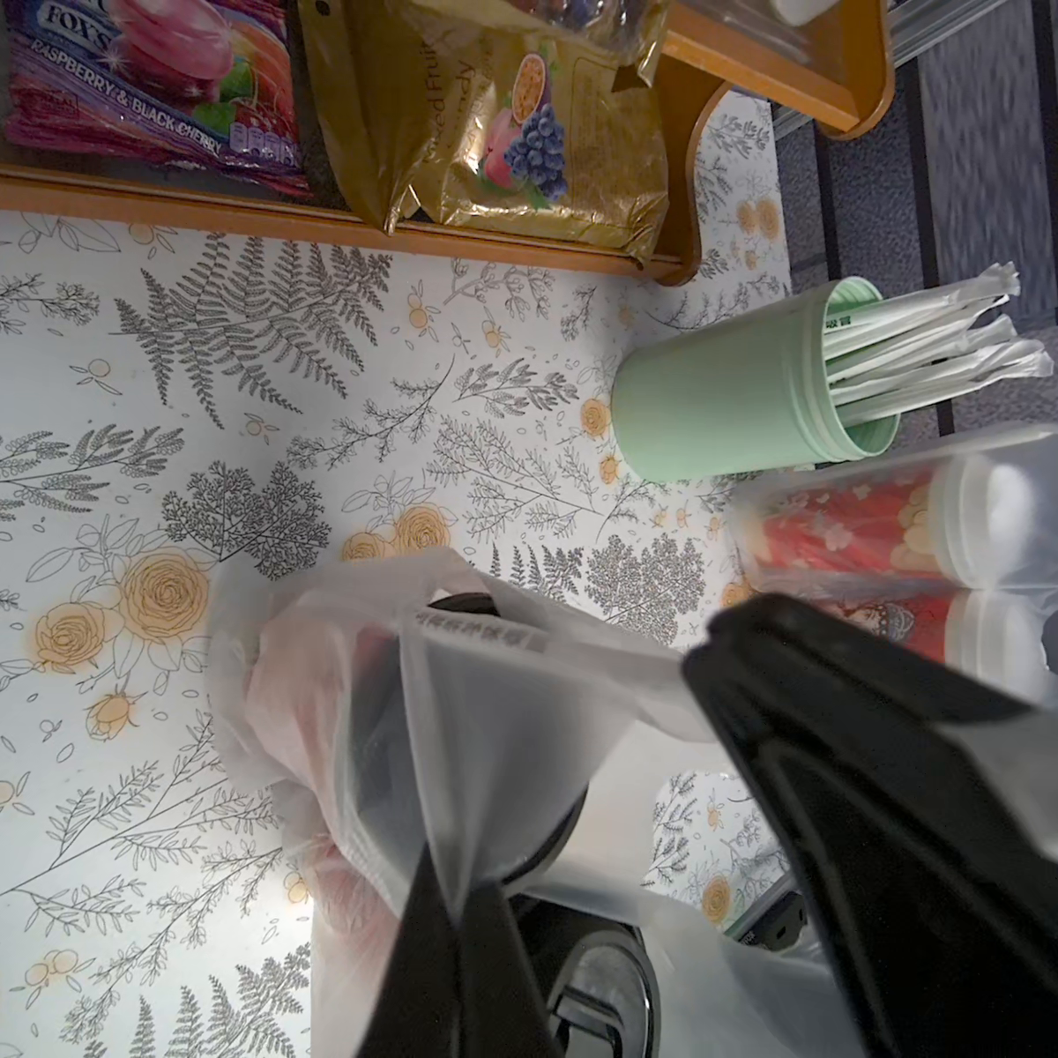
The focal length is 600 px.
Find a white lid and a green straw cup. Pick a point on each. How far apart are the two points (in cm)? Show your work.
White lid: pixel (980, 490), depth: about 40.1 cm
Green straw cup: pixel (722, 398), depth: about 38.8 cm
Difference in the image plane: about 18.9 cm
Depth difference = 40.1 - 38.8 = 1.3 cm
Straight-line distance = sqrt(difference in the image plane^2 + depth difference^2) = sqrt(18.9^2 + 1.3^2) = 18.9 cm
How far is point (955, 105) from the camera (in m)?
0.550
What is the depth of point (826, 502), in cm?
48.3
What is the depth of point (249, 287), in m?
0.315
